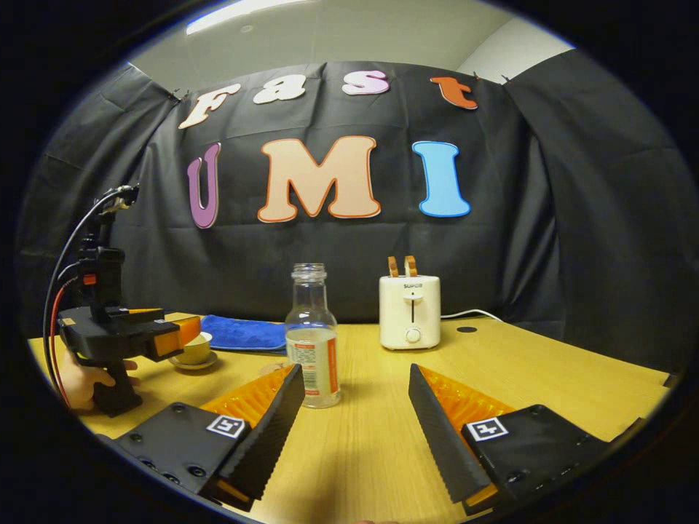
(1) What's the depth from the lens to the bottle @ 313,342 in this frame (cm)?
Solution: 24.3 centimeters
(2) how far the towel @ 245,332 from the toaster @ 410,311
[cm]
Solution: 37.5 centimeters
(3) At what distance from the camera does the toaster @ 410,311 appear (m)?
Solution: 0.444 meters
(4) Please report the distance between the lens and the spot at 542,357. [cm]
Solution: 29.4 centimeters
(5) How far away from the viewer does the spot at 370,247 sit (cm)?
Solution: 68.1 centimeters
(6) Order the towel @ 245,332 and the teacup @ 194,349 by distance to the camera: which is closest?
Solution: the teacup
